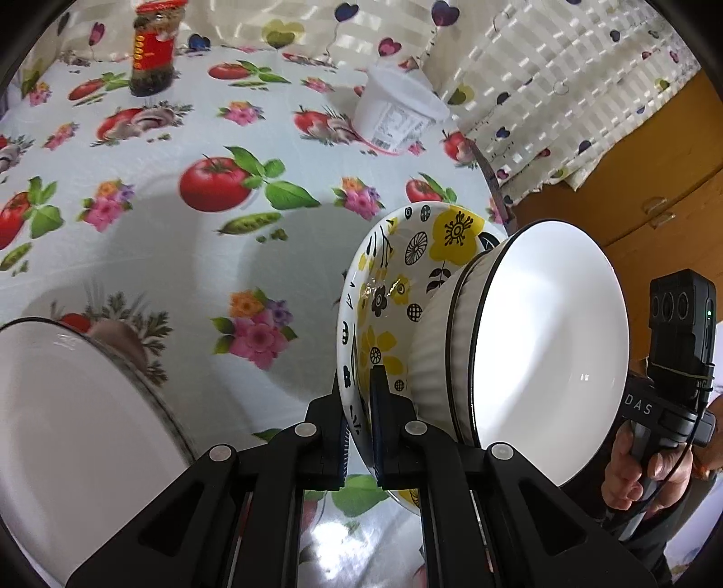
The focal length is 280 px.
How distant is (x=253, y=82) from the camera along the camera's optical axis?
276 mm

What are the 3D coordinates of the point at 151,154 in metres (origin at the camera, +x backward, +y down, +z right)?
(-0.179, -0.142, -0.199)

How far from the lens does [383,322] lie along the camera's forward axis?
0.143 m

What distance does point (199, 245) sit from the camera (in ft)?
0.593

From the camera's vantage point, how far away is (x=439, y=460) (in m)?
0.063

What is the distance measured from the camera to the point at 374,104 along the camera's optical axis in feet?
0.874

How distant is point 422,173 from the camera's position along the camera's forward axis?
0.348 meters

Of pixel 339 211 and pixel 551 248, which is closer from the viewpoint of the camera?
pixel 551 248

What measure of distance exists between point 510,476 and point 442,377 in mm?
43

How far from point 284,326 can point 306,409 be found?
60 millimetres

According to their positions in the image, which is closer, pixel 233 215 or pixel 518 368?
pixel 518 368

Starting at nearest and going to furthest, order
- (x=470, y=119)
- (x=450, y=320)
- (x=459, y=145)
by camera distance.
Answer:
1. (x=450, y=320)
2. (x=459, y=145)
3. (x=470, y=119)

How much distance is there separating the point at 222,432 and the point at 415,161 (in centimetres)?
39.0

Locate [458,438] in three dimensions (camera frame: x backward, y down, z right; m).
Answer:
(-0.079, 0.044, 0.032)

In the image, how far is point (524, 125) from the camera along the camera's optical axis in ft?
1.973

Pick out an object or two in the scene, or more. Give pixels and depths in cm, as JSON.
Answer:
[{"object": "tablecloth", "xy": [180, 253], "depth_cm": 17.2}]

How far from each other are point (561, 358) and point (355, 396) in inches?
4.91

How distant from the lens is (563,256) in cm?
10.9
